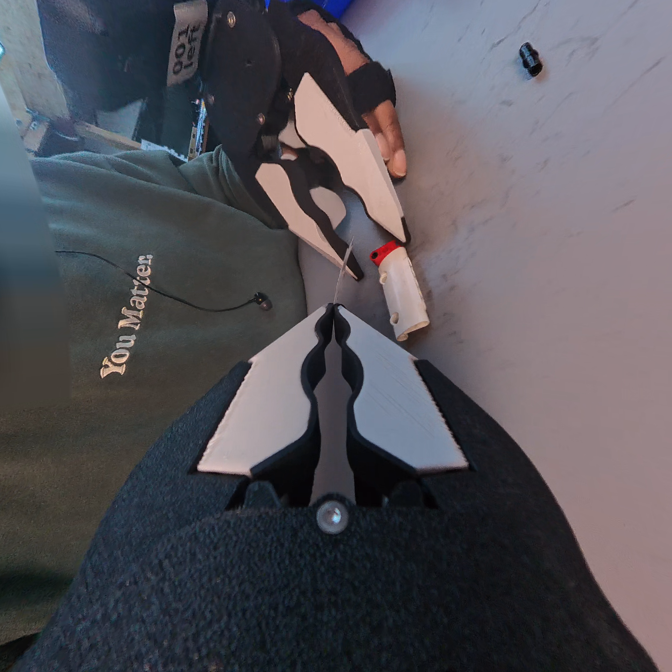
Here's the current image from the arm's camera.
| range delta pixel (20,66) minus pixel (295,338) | 348.4 centimeters |
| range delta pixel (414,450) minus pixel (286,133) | -12.5 centimeters |
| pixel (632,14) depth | 9.8 centimeters |
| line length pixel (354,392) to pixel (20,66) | 635.1 centimeters |
